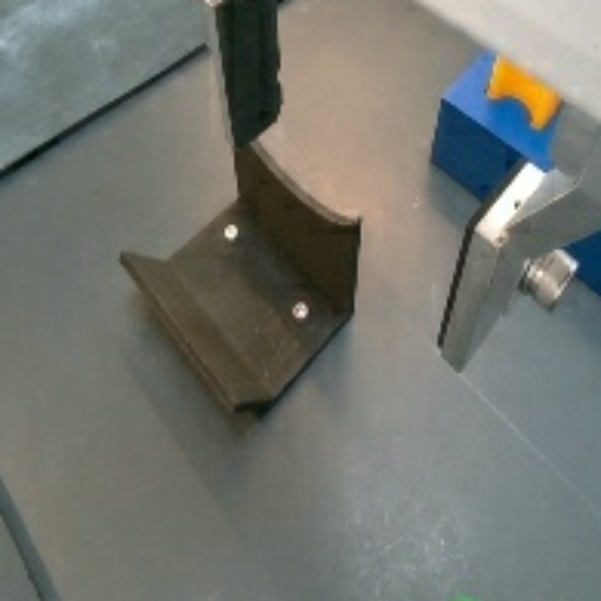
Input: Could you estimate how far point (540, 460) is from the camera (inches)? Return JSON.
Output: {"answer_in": 11.4}
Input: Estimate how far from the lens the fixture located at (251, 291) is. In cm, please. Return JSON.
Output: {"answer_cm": 34.4}
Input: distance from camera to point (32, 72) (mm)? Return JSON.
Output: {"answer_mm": 414}
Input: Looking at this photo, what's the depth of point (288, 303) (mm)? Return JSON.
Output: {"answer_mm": 339}
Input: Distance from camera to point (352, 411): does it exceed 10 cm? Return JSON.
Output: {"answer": true}
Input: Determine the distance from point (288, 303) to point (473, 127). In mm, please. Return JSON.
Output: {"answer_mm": 175}
